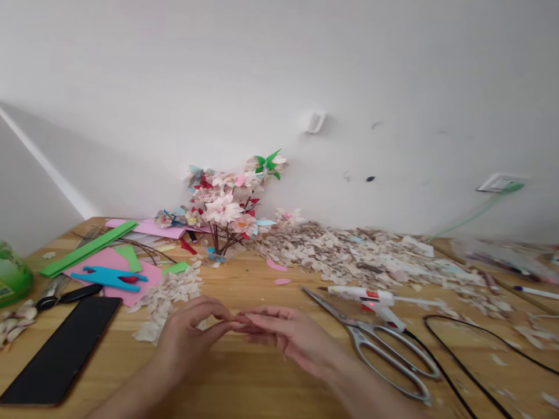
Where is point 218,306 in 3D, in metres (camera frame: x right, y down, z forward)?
(-0.078, 0.166, 0.226)

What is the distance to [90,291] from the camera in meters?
0.269

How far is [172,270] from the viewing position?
37.4 centimetres

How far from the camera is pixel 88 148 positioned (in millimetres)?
404

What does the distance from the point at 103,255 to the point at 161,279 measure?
7.04 inches

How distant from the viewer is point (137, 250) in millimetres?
394

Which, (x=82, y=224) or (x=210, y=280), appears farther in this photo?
(x=82, y=224)

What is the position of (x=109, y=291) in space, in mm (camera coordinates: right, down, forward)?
(-328, 218, 286)

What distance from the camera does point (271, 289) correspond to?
1.384 ft

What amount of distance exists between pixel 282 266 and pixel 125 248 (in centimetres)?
41.3

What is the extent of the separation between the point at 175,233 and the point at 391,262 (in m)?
0.623

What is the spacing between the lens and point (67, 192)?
404 mm

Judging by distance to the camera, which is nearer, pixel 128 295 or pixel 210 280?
pixel 128 295

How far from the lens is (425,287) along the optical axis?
571 millimetres

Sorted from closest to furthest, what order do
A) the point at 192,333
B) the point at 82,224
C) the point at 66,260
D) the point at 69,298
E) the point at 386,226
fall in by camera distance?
the point at 192,333
the point at 69,298
the point at 66,260
the point at 82,224
the point at 386,226

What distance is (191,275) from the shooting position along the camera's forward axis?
0.388 meters

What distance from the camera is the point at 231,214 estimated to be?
1.279ft

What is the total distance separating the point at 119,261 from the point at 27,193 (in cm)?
41.5

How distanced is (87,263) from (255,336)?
41.3 cm

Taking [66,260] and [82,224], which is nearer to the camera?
[66,260]

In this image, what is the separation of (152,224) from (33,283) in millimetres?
291

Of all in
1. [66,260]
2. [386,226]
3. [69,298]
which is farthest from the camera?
[386,226]

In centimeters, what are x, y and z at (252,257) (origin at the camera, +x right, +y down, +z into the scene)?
(-7.5, 17.3, 50.5)
